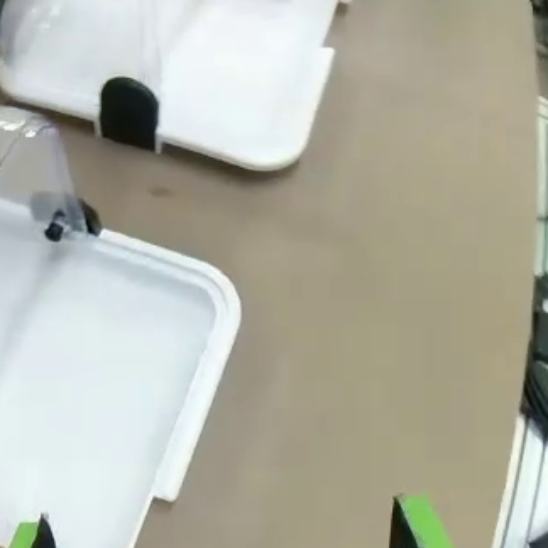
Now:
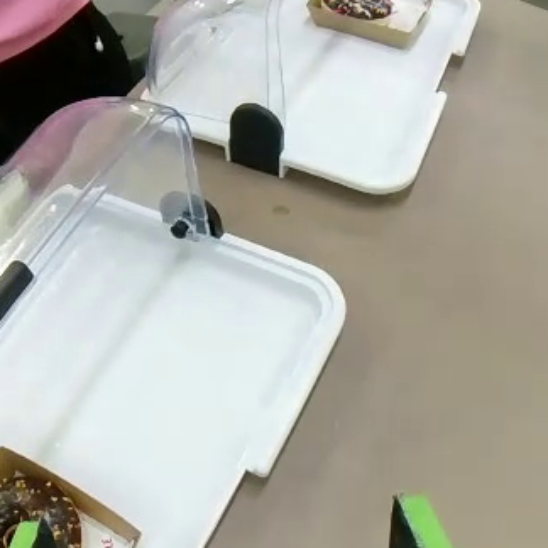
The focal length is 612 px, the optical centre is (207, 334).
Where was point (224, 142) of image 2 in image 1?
[93, 117]
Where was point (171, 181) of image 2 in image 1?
[41, 182]
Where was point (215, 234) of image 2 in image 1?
[93, 231]
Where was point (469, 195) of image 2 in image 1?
[362, 164]
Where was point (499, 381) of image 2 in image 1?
[403, 370]
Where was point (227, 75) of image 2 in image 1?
[97, 45]
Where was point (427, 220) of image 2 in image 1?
[319, 196]
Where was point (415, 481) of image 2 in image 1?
[324, 484]
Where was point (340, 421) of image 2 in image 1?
[243, 429]
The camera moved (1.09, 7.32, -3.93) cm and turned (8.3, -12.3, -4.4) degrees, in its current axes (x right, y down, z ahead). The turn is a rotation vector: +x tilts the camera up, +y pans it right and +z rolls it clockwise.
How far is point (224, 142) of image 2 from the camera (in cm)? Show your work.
Match in image 1: (93, 117)
Lens distortion: too large to triangulate
Depth ~ 59.5 cm
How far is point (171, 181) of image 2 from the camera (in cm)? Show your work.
Match in image 1: (41, 182)
Lens distortion: too large to triangulate
Depth ~ 48.1 cm
